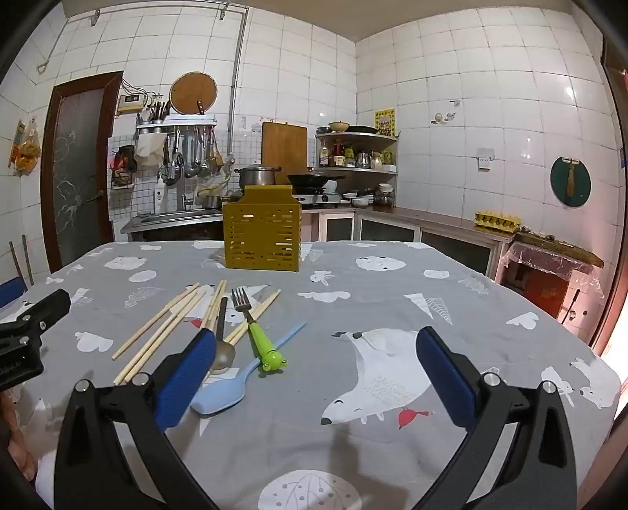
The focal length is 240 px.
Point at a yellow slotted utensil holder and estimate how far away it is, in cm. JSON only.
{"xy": [262, 231], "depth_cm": 45.3}
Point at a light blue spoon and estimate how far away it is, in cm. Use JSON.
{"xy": [235, 382], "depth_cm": 18.5}
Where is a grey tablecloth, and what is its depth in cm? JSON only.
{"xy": [392, 298], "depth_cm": 36.1}
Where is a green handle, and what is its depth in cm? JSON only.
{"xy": [255, 325], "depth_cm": 25.9}
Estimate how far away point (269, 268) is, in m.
0.472
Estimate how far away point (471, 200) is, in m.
1.511
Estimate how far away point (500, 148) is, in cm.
121.6
